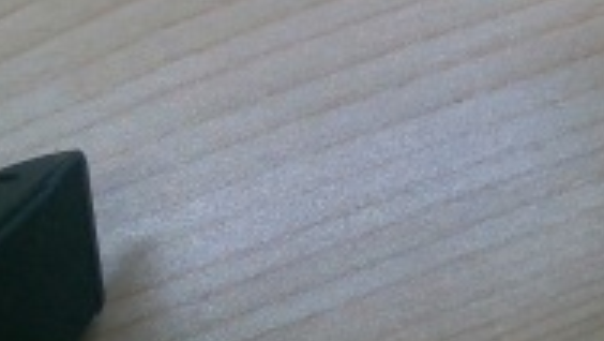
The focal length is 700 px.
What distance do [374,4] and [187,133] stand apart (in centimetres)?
4.1

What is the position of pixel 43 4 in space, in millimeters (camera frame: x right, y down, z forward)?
(-46, -30, 127)

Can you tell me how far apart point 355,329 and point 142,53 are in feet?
0.20

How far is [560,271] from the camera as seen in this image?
0.346ft

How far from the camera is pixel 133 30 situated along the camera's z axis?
12.5 centimetres

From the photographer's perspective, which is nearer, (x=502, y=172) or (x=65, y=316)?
(x=65, y=316)

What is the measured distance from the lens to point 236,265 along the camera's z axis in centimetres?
10.8

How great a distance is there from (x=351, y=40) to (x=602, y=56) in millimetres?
44

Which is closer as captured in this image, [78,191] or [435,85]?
[78,191]

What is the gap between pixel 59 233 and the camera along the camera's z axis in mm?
81

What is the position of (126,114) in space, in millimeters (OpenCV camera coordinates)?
(-29, -9, 118)

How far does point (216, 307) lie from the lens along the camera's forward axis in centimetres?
10.6

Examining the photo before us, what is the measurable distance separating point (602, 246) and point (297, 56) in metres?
0.06

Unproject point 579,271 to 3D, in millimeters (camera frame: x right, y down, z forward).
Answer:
(43, 16, 105)

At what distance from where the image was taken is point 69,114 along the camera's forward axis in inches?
4.66

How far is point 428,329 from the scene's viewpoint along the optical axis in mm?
103

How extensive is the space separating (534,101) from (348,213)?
38 millimetres

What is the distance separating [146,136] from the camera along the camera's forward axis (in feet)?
0.38

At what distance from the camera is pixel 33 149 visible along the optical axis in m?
0.12
